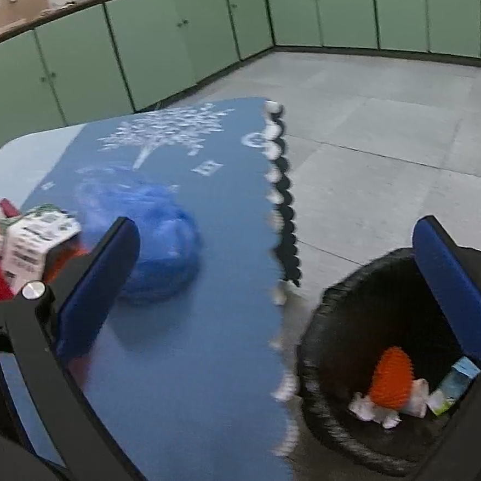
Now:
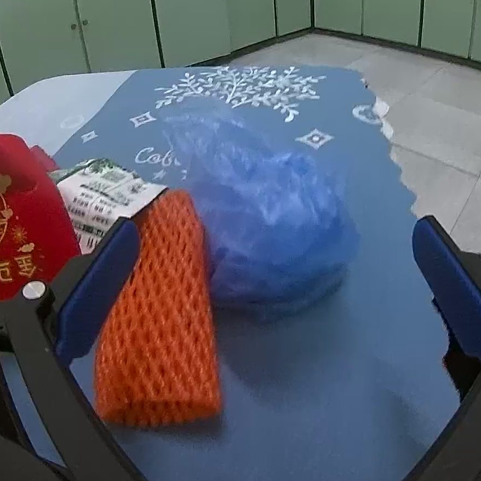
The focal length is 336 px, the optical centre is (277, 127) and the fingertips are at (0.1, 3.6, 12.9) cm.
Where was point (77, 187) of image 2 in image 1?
[20, 229]
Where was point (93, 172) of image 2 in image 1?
[36, 216]
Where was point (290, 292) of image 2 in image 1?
[146, 281]
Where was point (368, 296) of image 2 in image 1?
[216, 285]
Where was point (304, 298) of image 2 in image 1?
[165, 288]
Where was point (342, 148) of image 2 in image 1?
[227, 173]
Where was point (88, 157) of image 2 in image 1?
[39, 204]
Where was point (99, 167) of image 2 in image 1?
[41, 212]
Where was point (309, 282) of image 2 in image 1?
[165, 278]
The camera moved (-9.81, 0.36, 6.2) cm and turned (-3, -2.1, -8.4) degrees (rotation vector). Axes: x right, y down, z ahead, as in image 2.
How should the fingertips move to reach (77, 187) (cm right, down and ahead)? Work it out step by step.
Match in image 1: (20, 229)
Lens distortion: too large to triangulate
Depth by eye ≈ 16.7 cm
Right of the camera ≈ -11.5 cm
Down from the camera ≈ 3.4 cm
Offset = (right, down, depth) − fingertips = (-11.5, 3.4, 16.7) − (0.1, 3.6, 12.9) = (-11.6, -0.2, 3.8) cm
Between the fingers? no
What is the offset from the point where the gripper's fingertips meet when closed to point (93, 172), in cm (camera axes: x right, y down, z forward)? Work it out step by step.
Match in image 1: (36, 216)
Lens distortion: too large to triangulate
Depth by eye ≈ 19.2 cm
Right of the camera ≈ -11.8 cm
Down from the camera ≈ 2.9 cm
Offset = (right, down, depth) − fingertips = (-11.8, 2.9, 19.2) − (0.1, 3.6, 12.9) = (-11.9, -0.7, 6.3) cm
Between the fingers? no
